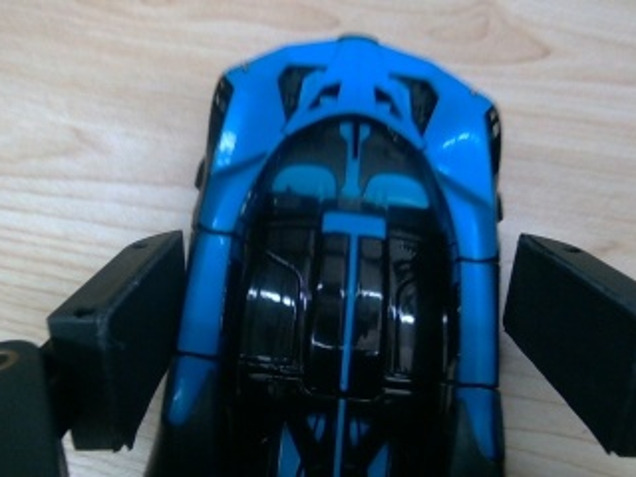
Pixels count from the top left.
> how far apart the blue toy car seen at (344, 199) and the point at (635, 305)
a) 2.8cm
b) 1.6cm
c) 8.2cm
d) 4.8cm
d
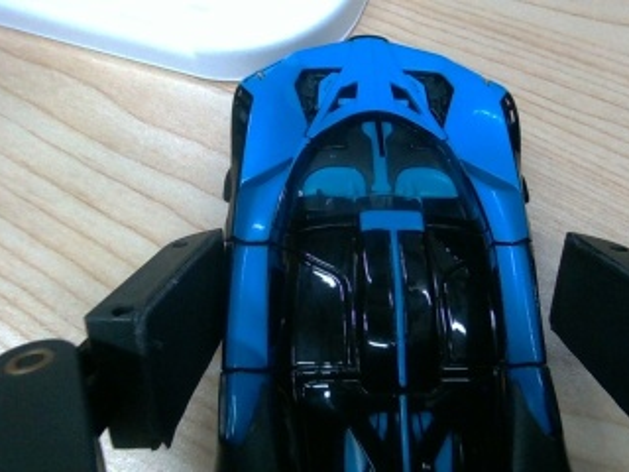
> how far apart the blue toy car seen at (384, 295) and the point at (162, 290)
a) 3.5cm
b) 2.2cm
a
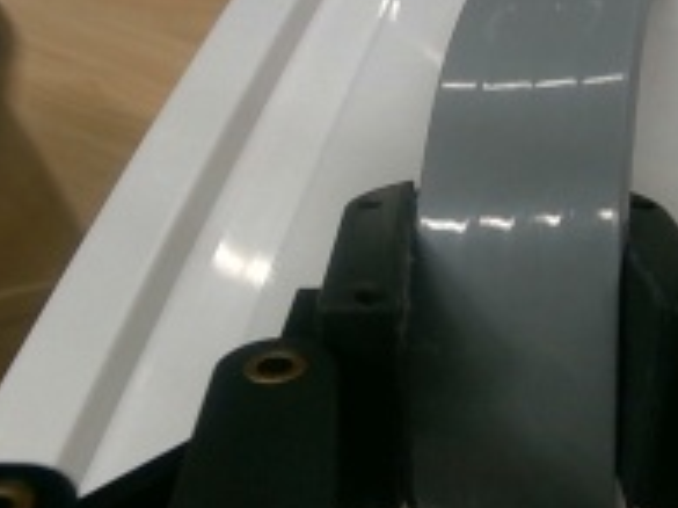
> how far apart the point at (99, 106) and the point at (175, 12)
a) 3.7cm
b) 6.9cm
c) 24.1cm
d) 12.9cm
b
